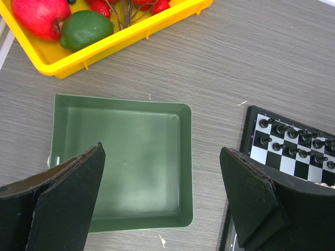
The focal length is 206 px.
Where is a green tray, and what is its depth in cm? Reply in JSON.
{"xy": [186, 157], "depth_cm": 33.2}
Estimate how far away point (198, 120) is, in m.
0.380
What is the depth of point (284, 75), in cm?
44.1
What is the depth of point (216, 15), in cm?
43.2
